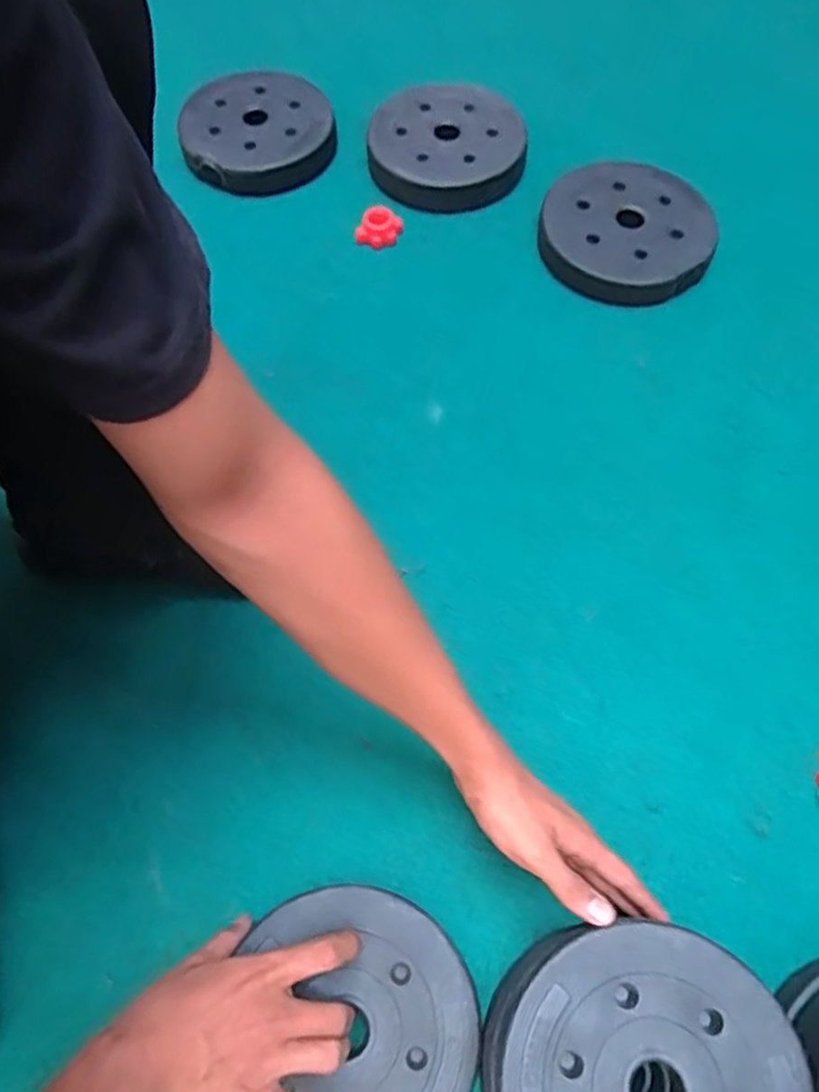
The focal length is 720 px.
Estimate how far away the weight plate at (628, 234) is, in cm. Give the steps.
Opposite edges: (537, 234), (718, 234)
True size ~ 19.4 cm
Apparent size = 718 - 537 = 181 px
Depth = focal length * true size / apparent size = 720 * 19.4 / 181 = 77.2 cm
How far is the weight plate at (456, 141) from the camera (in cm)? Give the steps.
Opposite edges: (366, 148), (527, 148)
True size ~ 18.3 cm
Apparent size = 527 - 366 = 161 px
Depth = focal length * true size / apparent size = 720 * 18.3 / 161 = 81.8 cm
